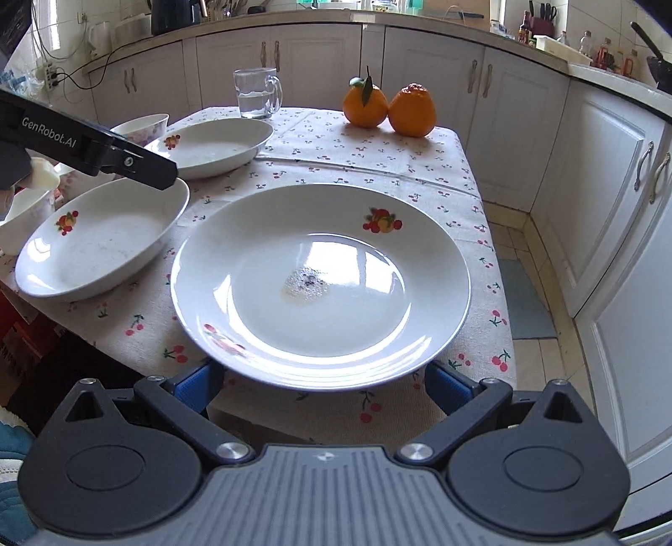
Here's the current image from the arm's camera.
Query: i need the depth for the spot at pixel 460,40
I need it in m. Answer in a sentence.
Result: Looking through the camera, the spot at pixel 460,40 is about 0.792 metres away.
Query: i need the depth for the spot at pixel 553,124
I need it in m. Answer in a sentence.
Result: Looking through the camera, the spot at pixel 553,124 is about 0.875 metres away.
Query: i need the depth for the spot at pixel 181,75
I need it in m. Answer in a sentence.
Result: Looking through the camera, the spot at pixel 181,75 is about 1.120 metres away.
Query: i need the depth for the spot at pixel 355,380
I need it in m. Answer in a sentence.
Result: Looking through the camera, the spot at pixel 355,380 is about 0.130 metres away.
